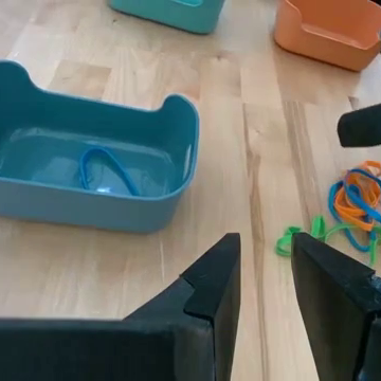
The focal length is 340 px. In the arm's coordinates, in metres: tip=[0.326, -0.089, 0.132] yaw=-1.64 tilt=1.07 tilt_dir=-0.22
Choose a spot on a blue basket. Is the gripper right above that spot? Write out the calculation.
Blue basket: pixel (64, 149)
Going straight down, the gripper lands at: (192, 363)
Offset right in the picture: about -0.119 m
Offset up in the picture: about 0.149 m
Picture right, in the arm's axes = (cos(yaw), sin(yaw)) = (cos(-1.64), sin(-1.64)) = (-0.069, -0.998)
Picture up, in the arm's axes = (-sin(yaw), cos(yaw)) = (0.998, -0.069)
Move = offset right * picture right + offset up * picture up = -0.119 * (-0.069, -0.998) + 0.149 * (0.998, -0.069) = (0.157, 0.108) m
Target = tip + move = (0.326, -0.089) + (0.157, 0.108) = (0.483, 0.019) m
Length of the move = sqrt(0.157^2 + 0.108^2) = 0.191 m
Lined up (within 0.02 m)? 0.191 >= 0.02, so no
